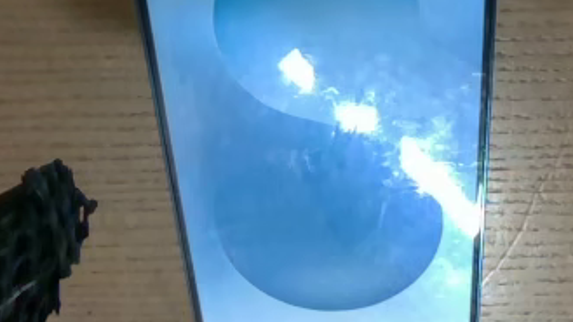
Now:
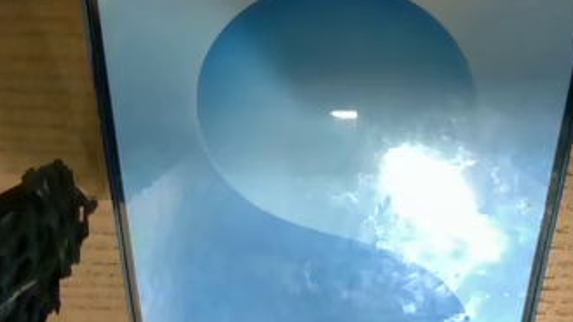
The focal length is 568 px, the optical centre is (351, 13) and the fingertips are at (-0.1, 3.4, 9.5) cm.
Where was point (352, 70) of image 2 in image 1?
out of view
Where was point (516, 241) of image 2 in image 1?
[463, 116]
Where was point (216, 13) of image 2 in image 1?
out of view
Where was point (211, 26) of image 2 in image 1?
out of view
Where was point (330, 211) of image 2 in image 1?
[320, 104]
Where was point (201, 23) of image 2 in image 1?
out of view
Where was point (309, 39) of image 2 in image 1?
out of view
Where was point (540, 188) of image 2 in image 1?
[476, 78]
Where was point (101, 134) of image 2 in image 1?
[144, 55]
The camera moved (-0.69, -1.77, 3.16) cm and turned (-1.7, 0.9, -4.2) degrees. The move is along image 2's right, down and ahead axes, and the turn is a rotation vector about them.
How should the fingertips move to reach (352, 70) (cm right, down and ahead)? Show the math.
Same point in image 1: out of view, so can't triangulate
Depth by eye ≈ 8.6 cm
Right of the camera = (x - centre x) * depth / focal length = (352 - 351) * 8.6 / 568 = 0.0 cm
Down from the camera = (y - centre y) * depth / focal length = (70 - 13) * 8.6 / 568 = 0.9 cm
Offset = (right, down, depth) - fingertips = (0.0, 0.9, 8.6) - (-0.1, 3.4, 9.5) = (0.1, -2.5, -0.9) cm
Between the fingers? no
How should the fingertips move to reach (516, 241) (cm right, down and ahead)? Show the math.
Same point in image 1: (463, 116)
Lens distortion: small
Corrected for the turn = (463, 116) rotated by (1.7, -0.9, 4.2) degrees = (446, 106)
Disparity in y = 106 - 241 = -135 px
Pixels from centre = 106 - 13 = 93 px
Depth = (focal length * move down - pixels from centre * move ahead) / disparity = (568 * (-1.77) - 93 * 3.16) / (-135) = (-1005.36 - 293.88) / (-135) = -1299.24 / (-135) = 9.6 cm
Right of the camera = (x - centre x) * depth / focal length = (516 - 351) * 9.6 / 568 = 2.8 cm
Down from the camera = (y - centre y) * depth / focal length = (241 - 13) * 9.6 / 568 = 3.9 cm
Offset = (right, down, depth) - fingertips = (2.8, 3.9, 9.6) - (-0.1, 3.4, 9.5) = (2.9, 0.5, 0.1) cm
Between the fingers? maybe
